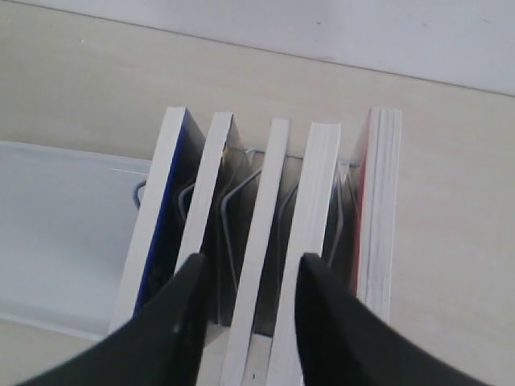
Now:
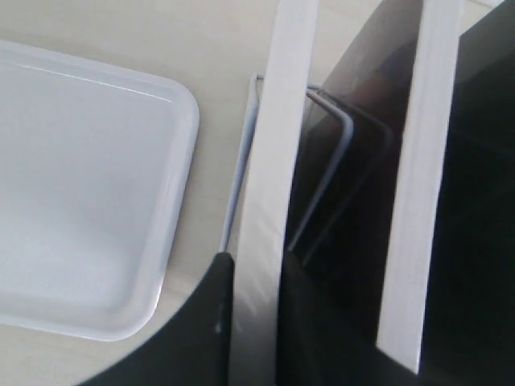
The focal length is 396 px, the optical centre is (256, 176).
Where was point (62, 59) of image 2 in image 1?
[95, 157]
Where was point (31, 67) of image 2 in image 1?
[78, 164]
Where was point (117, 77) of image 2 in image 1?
[128, 164]
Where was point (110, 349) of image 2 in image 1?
hidden
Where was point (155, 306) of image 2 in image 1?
hidden
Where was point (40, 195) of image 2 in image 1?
[81, 247]
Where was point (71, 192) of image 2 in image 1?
[99, 244]
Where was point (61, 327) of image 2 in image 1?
[91, 335]
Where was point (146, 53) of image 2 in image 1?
[147, 146]
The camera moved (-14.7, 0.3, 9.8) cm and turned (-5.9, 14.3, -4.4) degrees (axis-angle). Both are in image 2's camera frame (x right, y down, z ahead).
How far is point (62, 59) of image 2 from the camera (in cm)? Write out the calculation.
Match in image 1: (95, 157)
Lens distortion: small
Corrected for the turn = (95, 157) rotated by (5.9, -14.3, 4.4) degrees = (-35, 91)
Shift in x = -35 - 62 = -97 px
Pixels from centre = -35 - 256 = -291 px
Depth = (focal length * move right - pixels from centre * move ahead) / shift = (396 * (-14.7) - (-291) * 9.8) / (-97) = (-5821.2 - (-2851.8)) / (-97) = -2969.4 / (-97) = 30.6 cm
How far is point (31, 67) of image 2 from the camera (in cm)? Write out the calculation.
Match in image 1: (78, 164)
Lens distortion: small
Corrected for the turn = (78, 164) rotated by (5.9, -14.3, 4.4) degrees = (-59, 97)
Shift in x = -59 - 31 = -90 px
Pixels from centre = -59 - 256 = -315 px
Depth = (focal length * move right - pixels from centre * move ahead) / shift = (396 * (-14.7) - (-315) * 9.8) / (-90) = (-5821.2 - (-3087)) / (-90) = -2734.2 / (-90) = 30.4 cm
